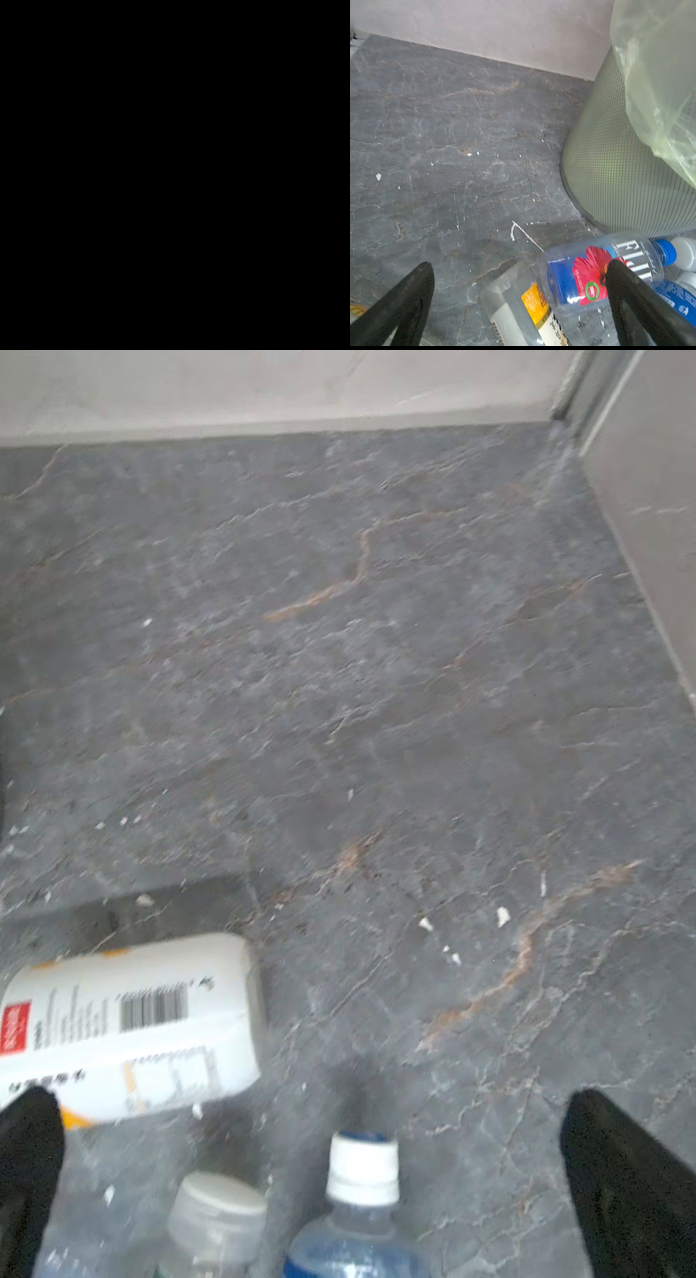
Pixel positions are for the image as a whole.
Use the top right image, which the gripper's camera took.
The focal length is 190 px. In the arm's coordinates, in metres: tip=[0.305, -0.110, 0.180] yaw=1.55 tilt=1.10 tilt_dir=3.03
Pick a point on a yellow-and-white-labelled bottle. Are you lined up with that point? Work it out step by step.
Yellow-and-white-labelled bottle: at (532, 311)
Where the gripper would land if lowered straight down: (497, 295)
Offset right in the picture ≈ 0.034 m
Offset up in the picture ≈ -0.012 m
Picture right, in the arm's axes = (cos(yaw), sin(yaw)) = (cos(1.55), sin(1.55)) = (0.021, 1.000)
Picture up, in the arm's axes = (-sin(yaw), cos(yaw)) = (-1.000, 0.021)
Move = offset right × picture right + offset up × picture up = 0.034 × (0.021, 1.000) + (-0.012) × (-1.000, 0.021) = (0.013, 0.034) m
New position = tip + move = (0.305, -0.110) + (0.013, 0.034) = (0.318, -0.076) m
Distance to move = √(0.013² + 0.034²) = 0.036 m
Lined up (within 0.02 m)? 0.036 ≥ 0.02, so no
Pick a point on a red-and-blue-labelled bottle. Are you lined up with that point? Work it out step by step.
Red-and-blue-labelled bottle: at (588, 279)
Where the gripper would land if lowered straight down: (497, 295)
Offset right in the picture ≈ 0.091 m
Offset up in the picture ≈ 0.014 m
Picture right, in the arm's axes = (cos(yaw), sin(yaw)) = (cos(1.55), sin(1.55)) = (0.021, 1.000)
Picture up, in the arm's axes = (-sin(yaw), cos(yaw)) = (-1.000, 0.021)
Move = offset right × picture right + offset up × picture up = 0.091 × (0.021, 1.000) + 0.014 × (-1.000, 0.021) = (-0.012, 0.091) m
New position = tip + move = (0.305, -0.110) + (-0.012, 0.091) = (0.293, -0.019) m
Distance to move = √((-0.012)² + 0.091²) = 0.092 m
Lined up (within 0.02 m)? 0.092 ≥ 0.02, so no
